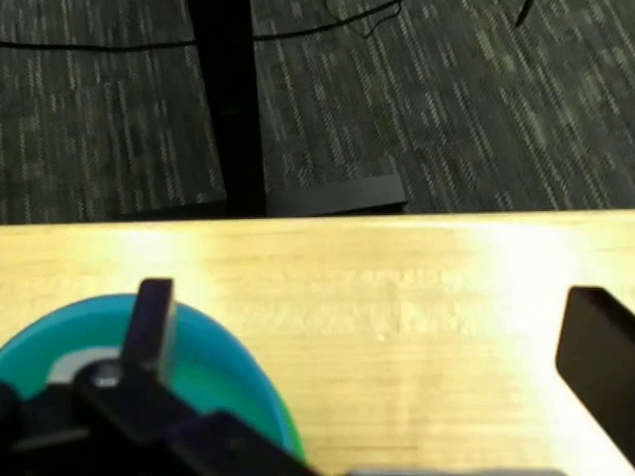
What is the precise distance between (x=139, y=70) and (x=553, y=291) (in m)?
1.290

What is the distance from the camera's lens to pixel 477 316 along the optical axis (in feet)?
0.940

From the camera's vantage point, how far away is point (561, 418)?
0.895ft

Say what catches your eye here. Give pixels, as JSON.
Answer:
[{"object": "teal bowl", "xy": [58, 334]}]

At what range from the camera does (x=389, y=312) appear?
0.286 m

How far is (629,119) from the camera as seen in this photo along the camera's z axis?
1.430m

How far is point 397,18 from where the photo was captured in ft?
4.954

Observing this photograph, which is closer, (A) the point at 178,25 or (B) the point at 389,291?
(B) the point at 389,291

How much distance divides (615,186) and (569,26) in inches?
14.47

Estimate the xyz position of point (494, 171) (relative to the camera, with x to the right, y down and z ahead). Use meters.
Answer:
(0.330, -0.127, 1.378)

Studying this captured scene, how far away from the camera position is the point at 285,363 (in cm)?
27.8

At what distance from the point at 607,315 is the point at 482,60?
1406 millimetres

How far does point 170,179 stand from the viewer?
1338mm

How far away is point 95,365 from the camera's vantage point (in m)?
0.110

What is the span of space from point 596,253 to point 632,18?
1.413 m

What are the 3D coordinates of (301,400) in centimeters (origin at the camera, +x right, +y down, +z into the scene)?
(-0.7, 6.2, 27.3)

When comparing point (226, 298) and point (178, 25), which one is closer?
point (226, 298)

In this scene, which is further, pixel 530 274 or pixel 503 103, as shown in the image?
pixel 503 103
